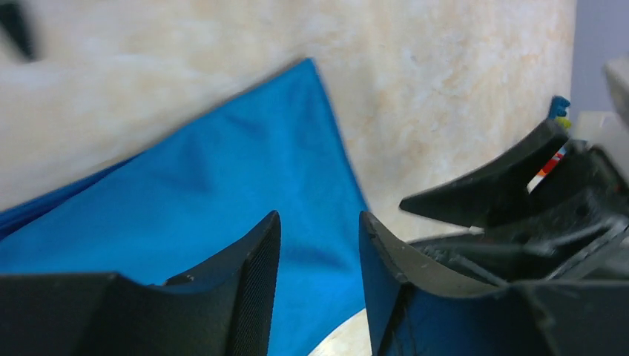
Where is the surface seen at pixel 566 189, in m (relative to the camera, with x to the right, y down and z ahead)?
(0.151, 0.007, 0.194)

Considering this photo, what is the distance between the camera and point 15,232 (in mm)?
168

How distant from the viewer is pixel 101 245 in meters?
0.192

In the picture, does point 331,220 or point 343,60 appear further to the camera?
point 331,220

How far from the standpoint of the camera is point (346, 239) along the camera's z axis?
30.6 centimetres

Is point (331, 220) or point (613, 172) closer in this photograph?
point (613, 172)

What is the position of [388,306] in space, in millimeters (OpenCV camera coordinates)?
(17, 31, 77)

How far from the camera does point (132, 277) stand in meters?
0.206

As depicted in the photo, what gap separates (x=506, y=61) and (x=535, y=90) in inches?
4.02

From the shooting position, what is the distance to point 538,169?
21.7 centimetres

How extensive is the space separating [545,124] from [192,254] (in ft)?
0.845

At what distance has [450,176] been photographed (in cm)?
38.7

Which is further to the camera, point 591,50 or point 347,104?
point 591,50

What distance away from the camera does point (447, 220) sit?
0.867 ft

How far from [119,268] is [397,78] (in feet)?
0.896

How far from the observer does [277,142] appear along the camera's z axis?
0.246 metres

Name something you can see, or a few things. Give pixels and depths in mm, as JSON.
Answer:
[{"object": "napkin", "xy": [222, 185], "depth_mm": 229}]

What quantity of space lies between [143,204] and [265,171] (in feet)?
0.281
